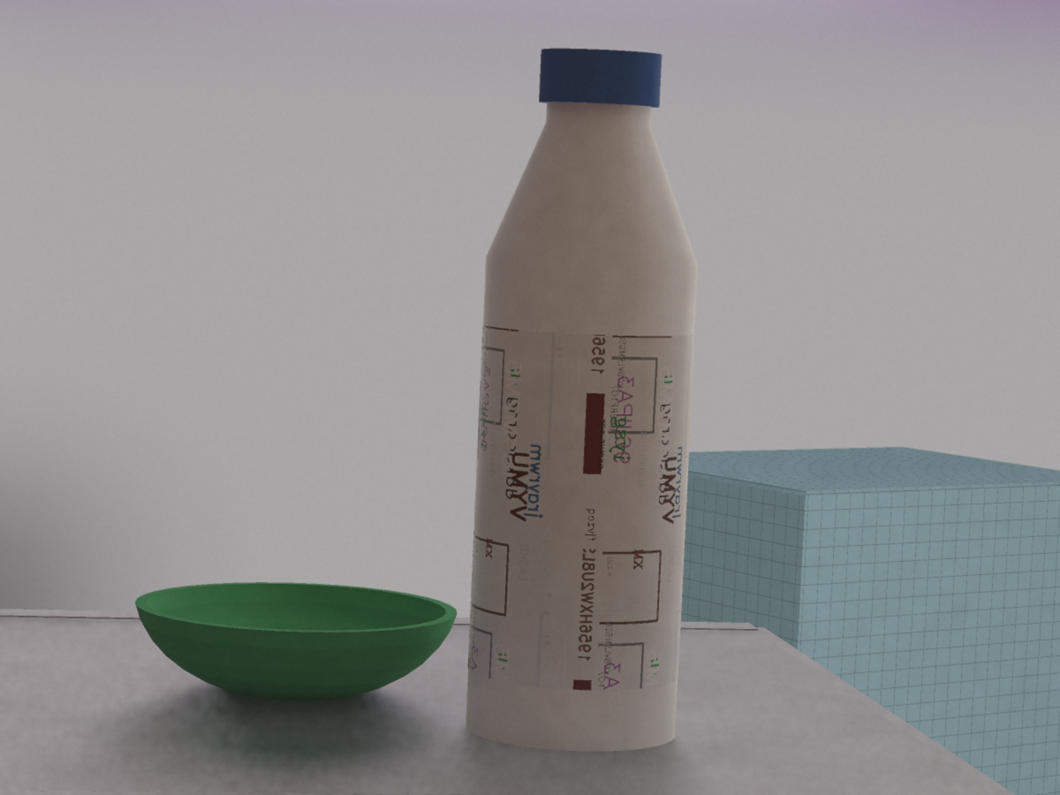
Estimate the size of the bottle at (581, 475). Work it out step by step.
Actual size ~ 17.0 cm
Endpoints: (568, 750), (602, 50)
Size in the image = sqrt((602 - 568)**2 + (750 - 50)**2) = 701 px
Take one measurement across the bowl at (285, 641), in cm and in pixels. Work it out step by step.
Actual size ~ 7.5 cm
Endpoints: (153, 641), (442, 641)
Size in the image = 442 - 153 = 289 px
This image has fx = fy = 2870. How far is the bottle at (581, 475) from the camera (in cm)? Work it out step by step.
Distance from the camera = focal length * actual size / size in the image = 2870 * 17.0 / 701 = 69.6 cm
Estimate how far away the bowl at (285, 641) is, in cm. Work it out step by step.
Distance from the camera = focal length * actual size / size in the image = 2870 * 7.5 / 289 = 74.5 cm
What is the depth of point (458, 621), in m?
0.889
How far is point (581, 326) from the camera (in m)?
0.690
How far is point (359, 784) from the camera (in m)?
0.649
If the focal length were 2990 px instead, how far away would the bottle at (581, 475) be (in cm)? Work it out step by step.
Distance from the camera = focal length * actual size / size in the image = 2990 * 17.0 / 701 = 72.5 cm
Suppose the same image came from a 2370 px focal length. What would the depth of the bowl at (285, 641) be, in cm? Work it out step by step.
Distance from the camera = focal length * actual size / size in the image = 2370 * 7.5 / 289 = 61.5 cm
